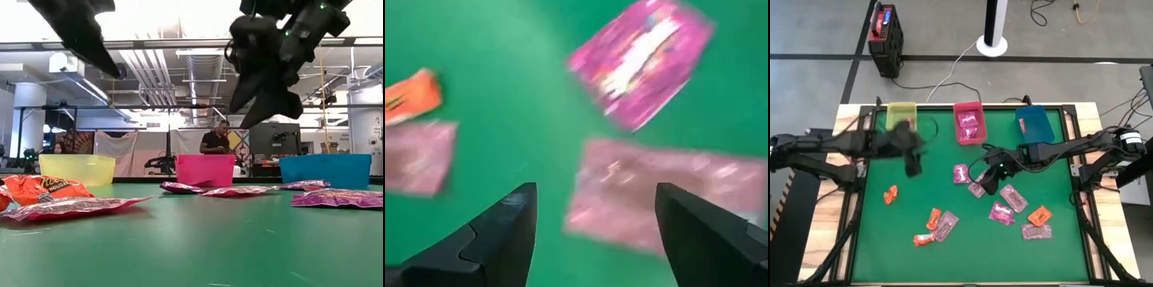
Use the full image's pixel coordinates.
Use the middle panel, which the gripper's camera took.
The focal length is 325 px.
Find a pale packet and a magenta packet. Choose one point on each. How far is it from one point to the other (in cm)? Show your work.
Pale packet: at (627, 189), depth: about 20.3 cm
Magenta packet: at (640, 57), depth: about 20.6 cm
Offset in the image plane: about 8.3 cm
Depth offset = 20.6 - 20.3 = 0.3 cm
Straight-line distance = sqrt(offset in the image plane^2 + depth offset^2) = sqrt(8.3^2 + 0.3^2) = 8.3 cm
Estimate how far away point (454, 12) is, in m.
0.290
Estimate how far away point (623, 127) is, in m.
0.213
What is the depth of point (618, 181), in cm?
20.6
